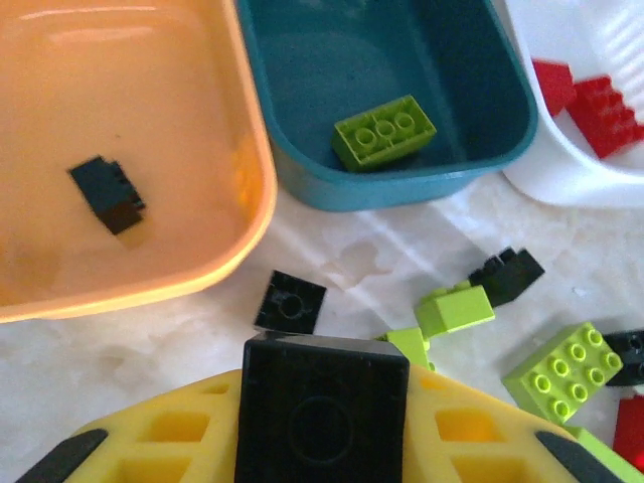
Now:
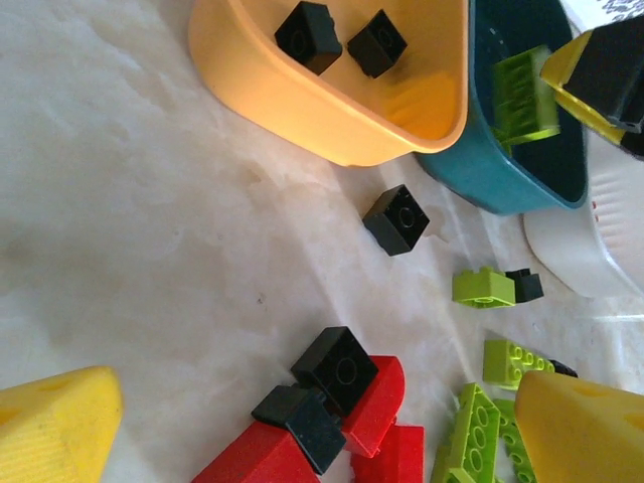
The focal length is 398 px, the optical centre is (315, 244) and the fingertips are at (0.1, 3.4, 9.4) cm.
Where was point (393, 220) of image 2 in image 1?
[269, 325]
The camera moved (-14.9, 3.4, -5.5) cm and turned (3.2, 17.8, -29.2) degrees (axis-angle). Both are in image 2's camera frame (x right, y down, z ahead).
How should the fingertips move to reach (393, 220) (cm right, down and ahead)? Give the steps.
In image 1: (269, 325)
Lens distortion: small
Corrected for the turn = (269, 325) rotated by (-3.2, -17.8, 29.2) degrees = (93, 287)
Shift in x = 93 - 393 = -300 px
Pixels from centre = 93 - 315 = -222 px
Depth = (focal length * move right - pixels from centre * move ahead) / shift = (398 * (-14.9) - (-222) * (-5.5)) / (-300) = (-5930.2 - 1221) / (-300) = -7151.2 / (-300) = 23.8 cm
Right of the camera = (x - centre x) * depth / focal length = (393 - 315) * 23.8 / 398 = 4.7 cm
Down from the camera = (y - centre y) * depth / focal length = (220 - 244) * 23.8 / 398 = -1.4 cm
From the fingertips = (right, down, depth) - fingertips = (4.7, -1.4, 23.8) - (0.1, 3.4, 9.4) = (4.6, -4.8, 14.4) cm
Between the fingers? no
